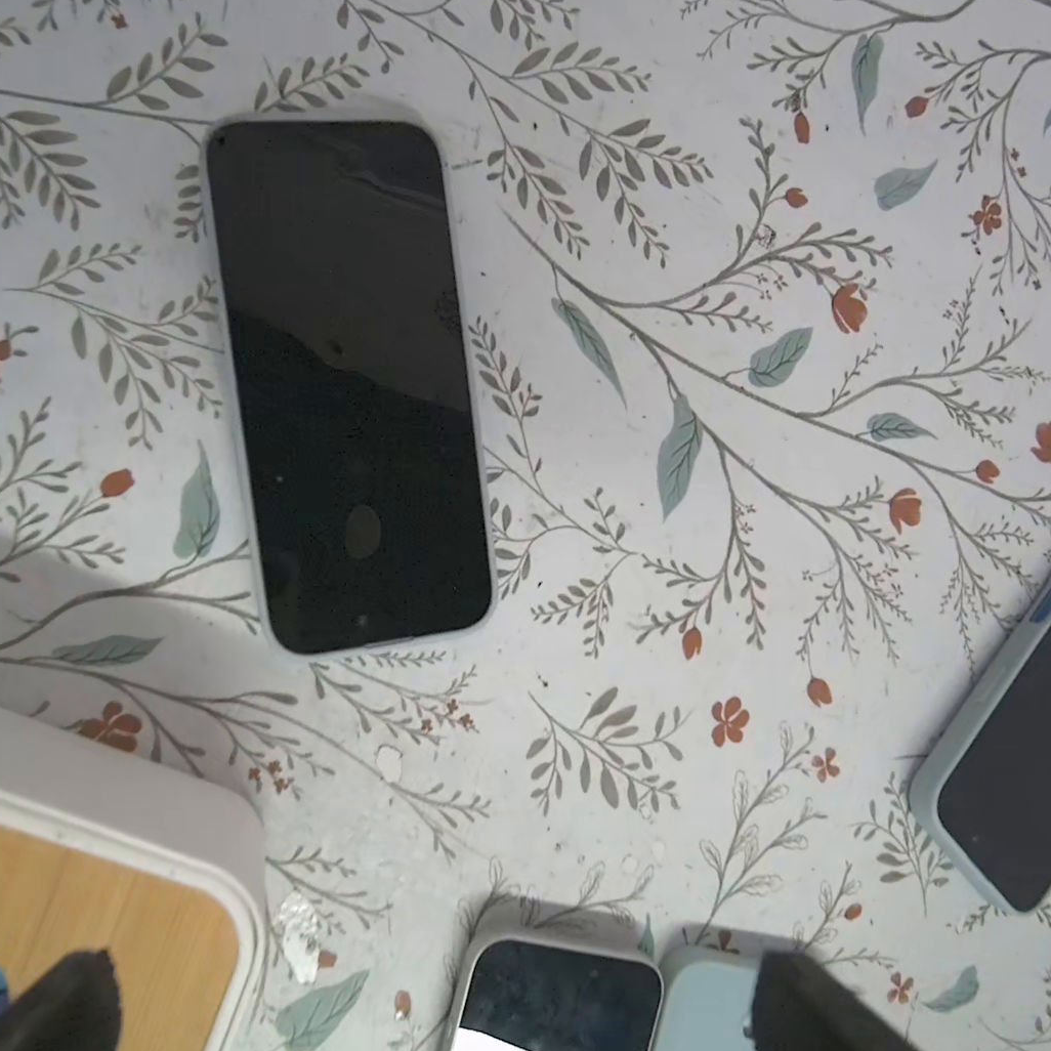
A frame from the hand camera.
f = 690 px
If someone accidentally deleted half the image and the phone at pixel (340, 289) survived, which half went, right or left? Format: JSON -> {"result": "right"}
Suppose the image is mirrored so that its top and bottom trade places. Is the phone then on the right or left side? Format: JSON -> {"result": "left"}
